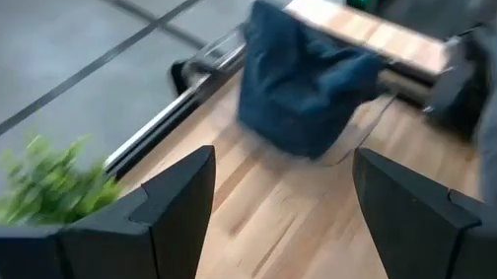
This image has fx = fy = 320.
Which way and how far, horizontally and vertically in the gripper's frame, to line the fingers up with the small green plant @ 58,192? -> left: 19.7 cm, then down: 11.7 cm
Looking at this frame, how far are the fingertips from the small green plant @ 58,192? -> 27.4 cm
